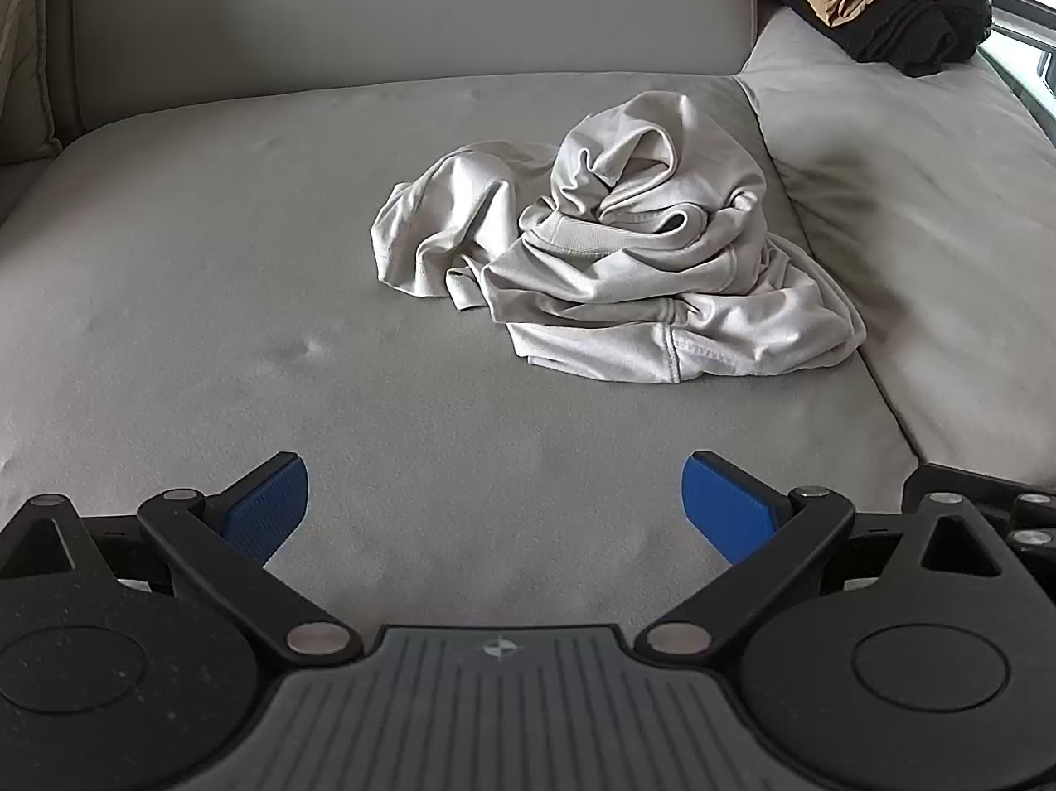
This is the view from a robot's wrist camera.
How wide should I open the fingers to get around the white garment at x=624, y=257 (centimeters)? 25 centimeters
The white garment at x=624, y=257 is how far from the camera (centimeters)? 34 centimeters
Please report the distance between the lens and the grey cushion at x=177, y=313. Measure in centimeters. 39 centimeters
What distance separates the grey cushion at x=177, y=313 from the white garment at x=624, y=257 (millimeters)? 303 millimeters
